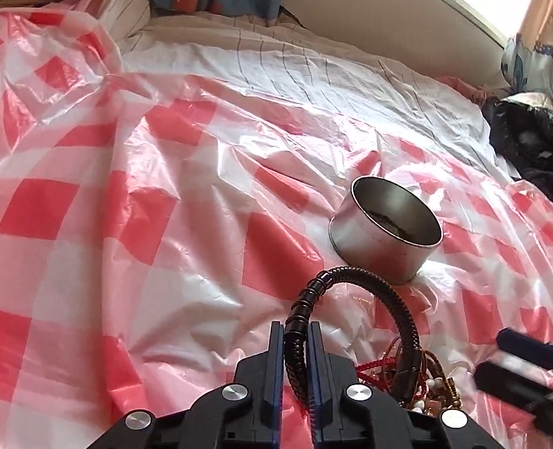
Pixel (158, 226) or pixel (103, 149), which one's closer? pixel (158, 226)
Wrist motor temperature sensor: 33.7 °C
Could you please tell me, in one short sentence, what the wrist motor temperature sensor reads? The wrist motor temperature sensor reads 33.7 °C.
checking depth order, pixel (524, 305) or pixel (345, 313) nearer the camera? pixel (345, 313)
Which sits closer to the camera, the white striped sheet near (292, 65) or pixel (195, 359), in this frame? pixel (195, 359)
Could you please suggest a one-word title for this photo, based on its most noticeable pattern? Checkered
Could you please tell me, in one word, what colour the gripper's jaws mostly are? Black
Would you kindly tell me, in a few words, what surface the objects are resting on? A red and white plastic sheet
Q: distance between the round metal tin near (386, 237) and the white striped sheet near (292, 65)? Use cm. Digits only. 56.8
